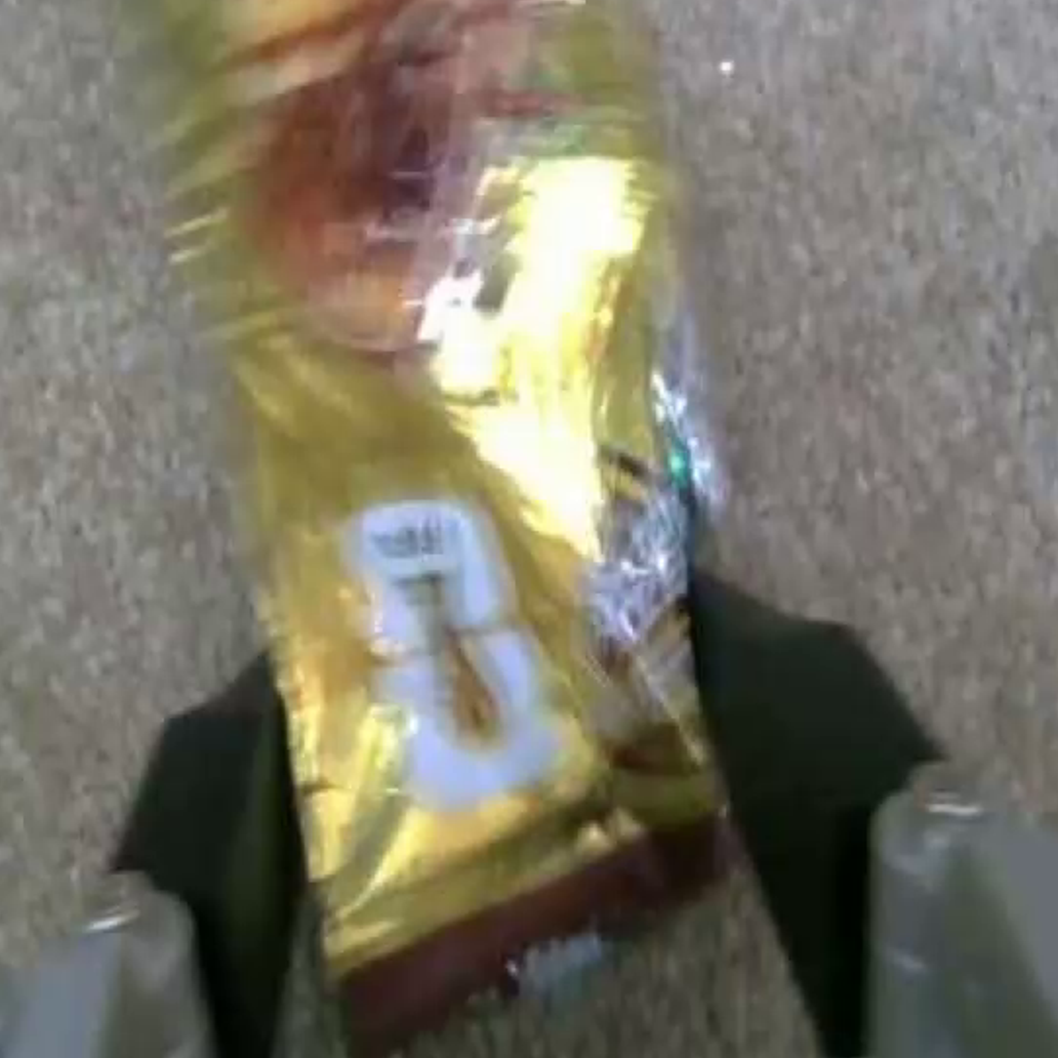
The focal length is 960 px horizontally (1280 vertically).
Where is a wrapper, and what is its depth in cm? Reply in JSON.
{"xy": [446, 457], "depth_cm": 9.8}
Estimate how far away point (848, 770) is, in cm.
7.9
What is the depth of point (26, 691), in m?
0.123
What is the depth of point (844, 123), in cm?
14.1
